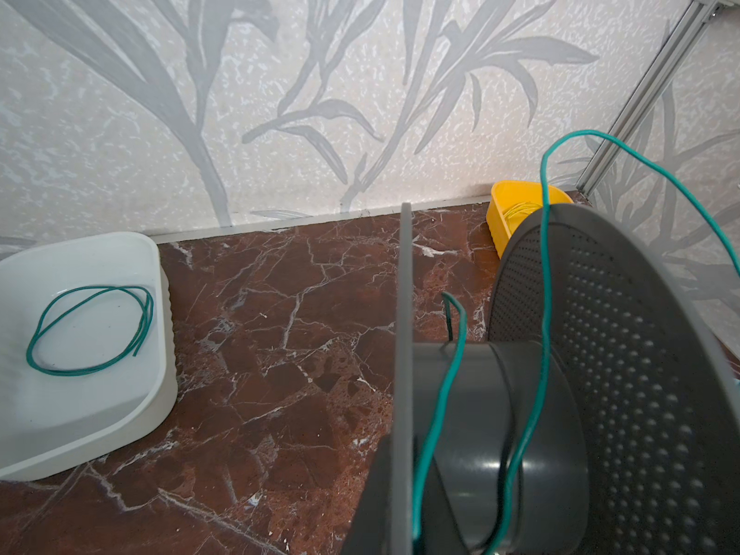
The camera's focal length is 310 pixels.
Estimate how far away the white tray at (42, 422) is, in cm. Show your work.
Real size ≈ 24.5 cm
Edges: (53, 244), (73, 466)
Size in pixels = √((73 − 53)² + (466 − 244)²) = 223 px
Depth = focal length × real size / size in pixels = 310 × 24.5 / 223 = 34.1 cm
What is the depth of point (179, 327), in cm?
40.2
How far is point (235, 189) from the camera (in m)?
0.499
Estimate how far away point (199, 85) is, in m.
0.388
